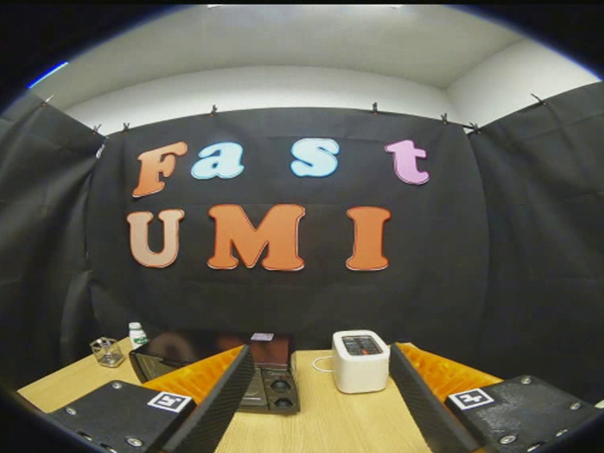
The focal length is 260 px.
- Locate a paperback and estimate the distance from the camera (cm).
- I can't tell, because I don't see any paperback.
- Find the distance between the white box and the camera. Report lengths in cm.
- Roughly 55.6 centimeters.
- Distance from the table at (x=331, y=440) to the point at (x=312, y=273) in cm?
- Roughly 72.1 centimeters.
